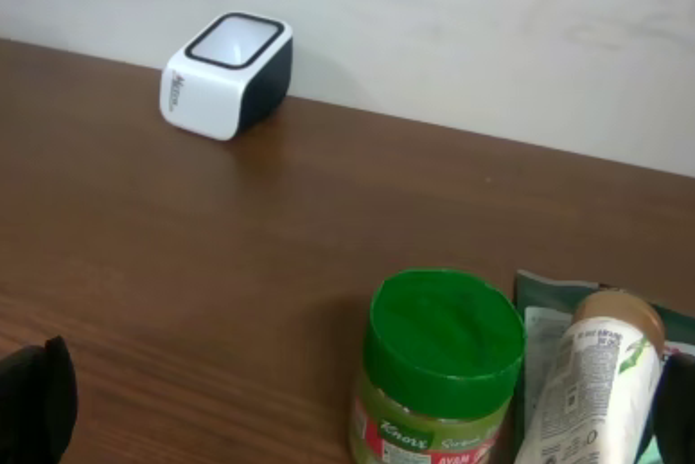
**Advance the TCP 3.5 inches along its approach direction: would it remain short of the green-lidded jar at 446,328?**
yes

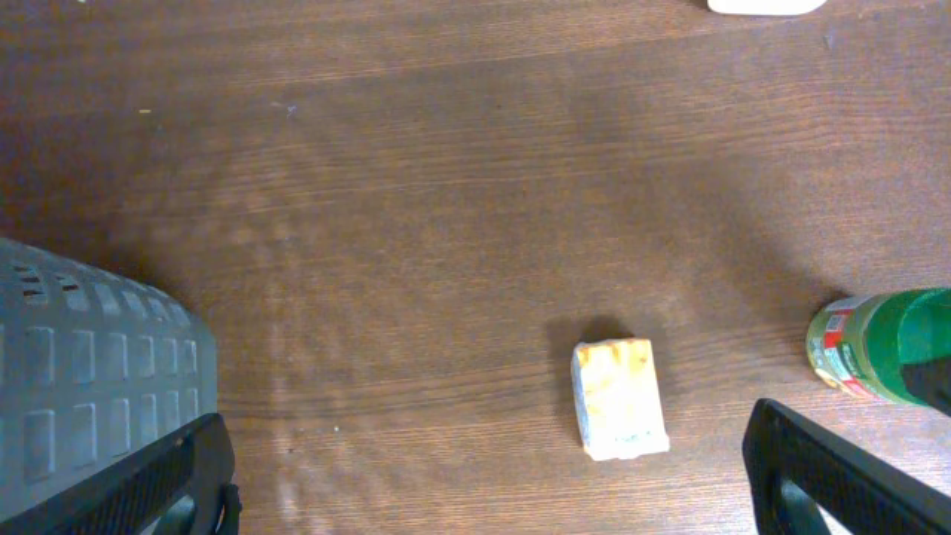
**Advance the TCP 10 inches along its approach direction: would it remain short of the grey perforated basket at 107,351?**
no

